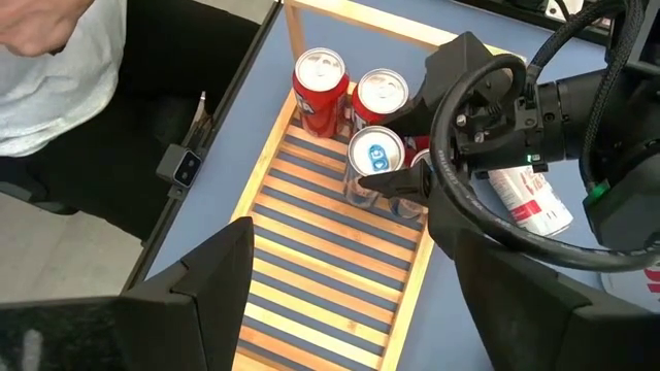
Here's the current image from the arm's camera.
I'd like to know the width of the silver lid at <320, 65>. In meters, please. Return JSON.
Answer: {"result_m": 0.048}
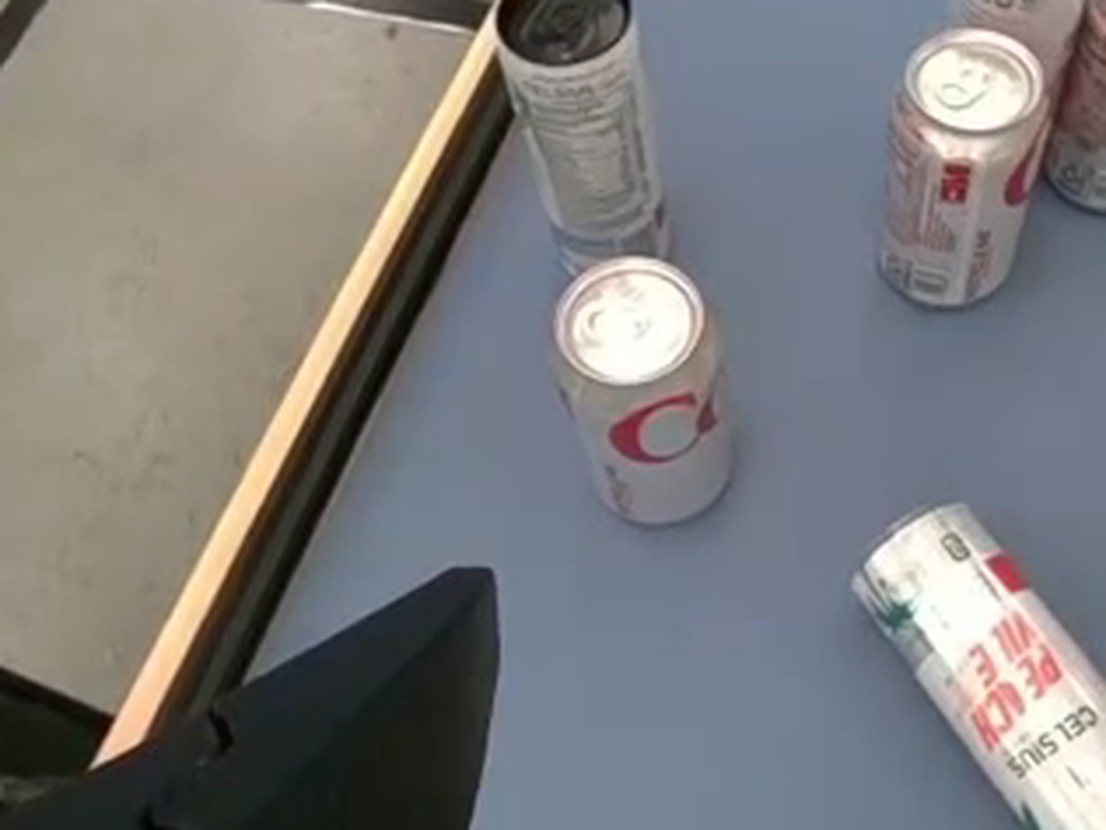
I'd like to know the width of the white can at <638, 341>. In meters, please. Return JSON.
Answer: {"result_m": 0.059}
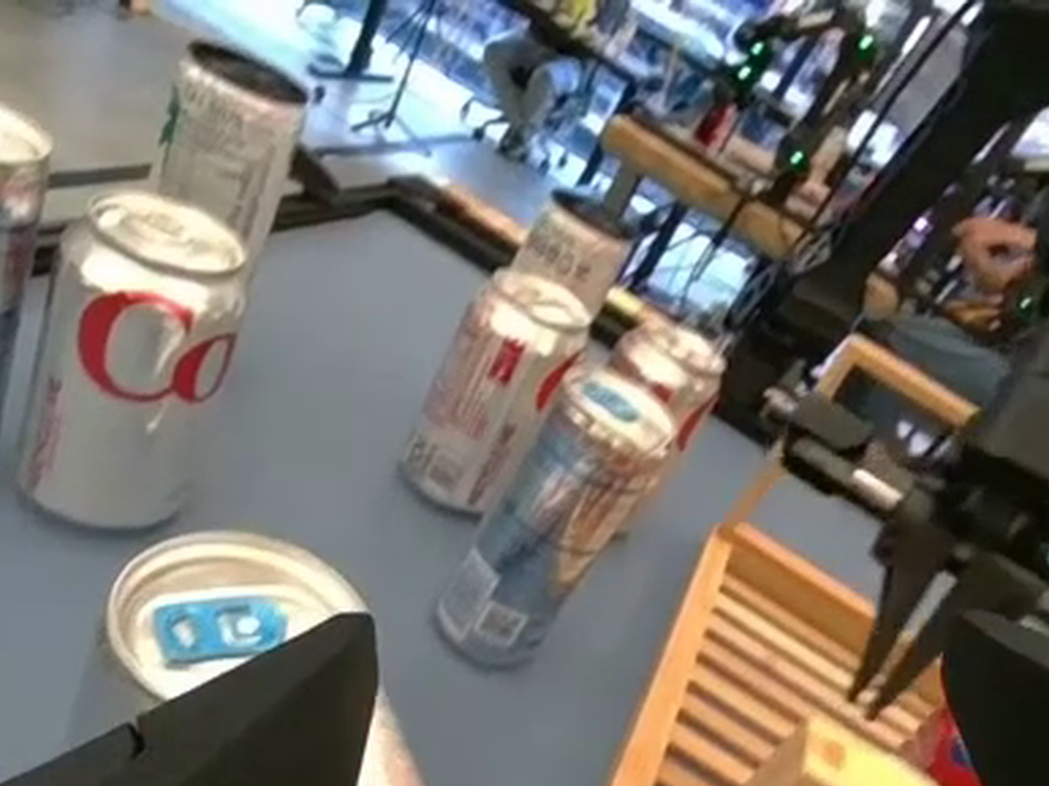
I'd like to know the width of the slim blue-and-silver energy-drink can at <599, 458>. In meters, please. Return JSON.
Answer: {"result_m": 0.045}
